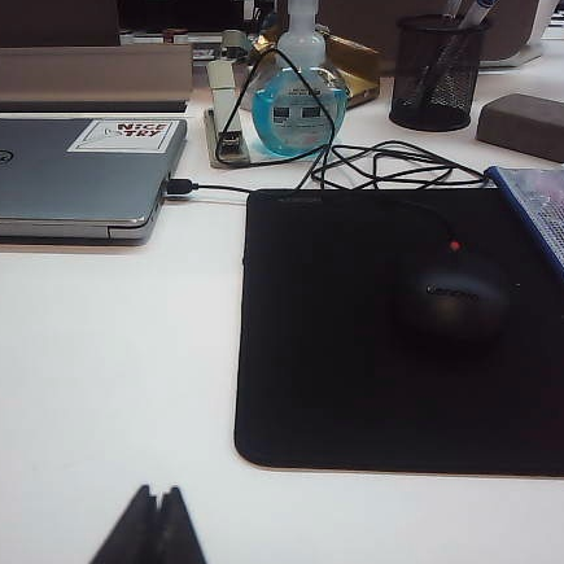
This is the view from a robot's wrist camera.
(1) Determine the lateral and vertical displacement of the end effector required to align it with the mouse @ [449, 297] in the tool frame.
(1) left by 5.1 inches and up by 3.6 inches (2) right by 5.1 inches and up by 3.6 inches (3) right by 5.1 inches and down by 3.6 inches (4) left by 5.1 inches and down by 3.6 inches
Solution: 3
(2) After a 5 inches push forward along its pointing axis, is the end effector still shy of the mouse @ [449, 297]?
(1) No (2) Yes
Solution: 2
